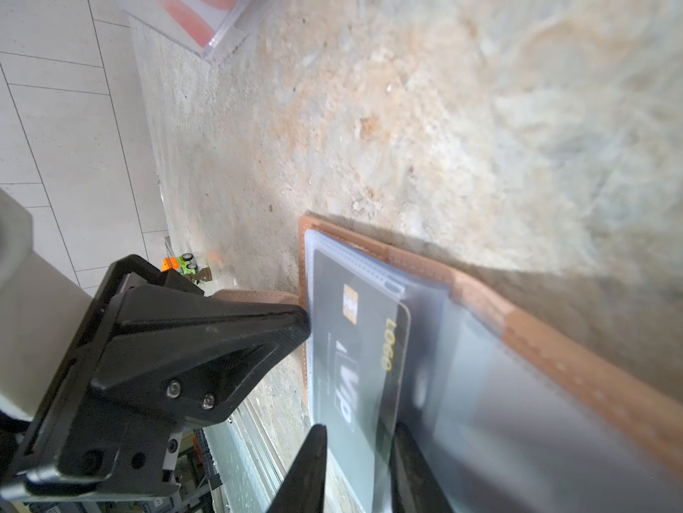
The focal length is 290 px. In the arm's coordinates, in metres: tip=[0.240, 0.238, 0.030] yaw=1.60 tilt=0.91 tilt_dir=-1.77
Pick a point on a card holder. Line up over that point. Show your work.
Card holder: at (579, 364)
Spot straight below the gripper: (385, 418)
Offset right in the picture ≈ 0.048 m
Offset up in the picture ≈ 0.044 m
Picture right, in the arm's axes = (cos(yaw), sin(yaw)) = (cos(1.60), sin(1.60)) = (-0.029, 1.000)
Picture up, in the arm's axes = (-sin(yaw), cos(yaw)) = (-1.000, -0.029)
Move = offset right × picture right + offset up × picture up = 0.048 × (-0.029, 1.000) + 0.044 × (-1.000, -0.029) = (-0.045, 0.047) m
New position = tip + move = (0.240, 0.238) + (-0.045, 0.047) = (0.195, 0.285) m
Length of the move = √((-0.045)² + 0.047²) = 0.065 m
Lined up to begin with (within 0.02 m)? 0.065 ≥ 0.02, so no
